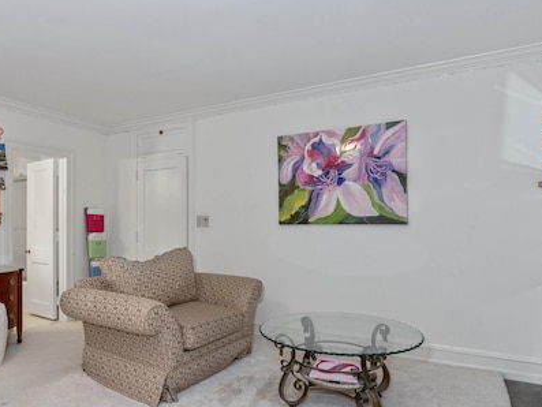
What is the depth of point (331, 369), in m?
2.540
